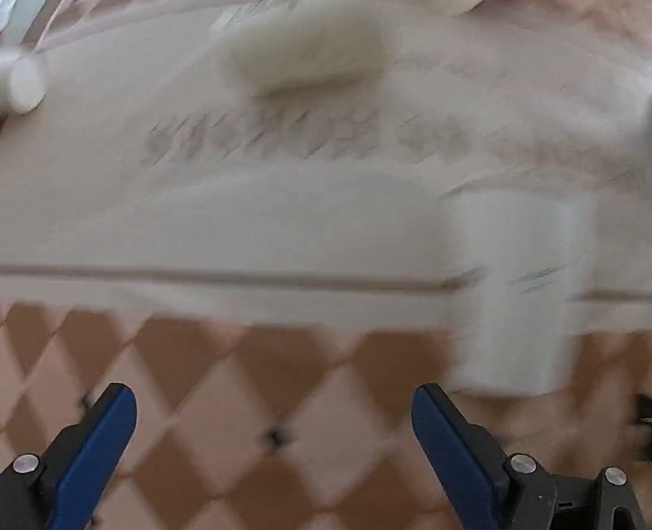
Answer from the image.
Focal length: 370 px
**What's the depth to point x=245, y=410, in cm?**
18.4

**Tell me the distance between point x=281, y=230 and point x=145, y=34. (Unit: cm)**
21.4

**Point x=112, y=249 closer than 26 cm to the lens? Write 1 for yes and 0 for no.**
1

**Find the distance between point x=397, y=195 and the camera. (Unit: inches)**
8.0

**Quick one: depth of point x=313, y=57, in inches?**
7.1

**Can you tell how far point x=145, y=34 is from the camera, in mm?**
236

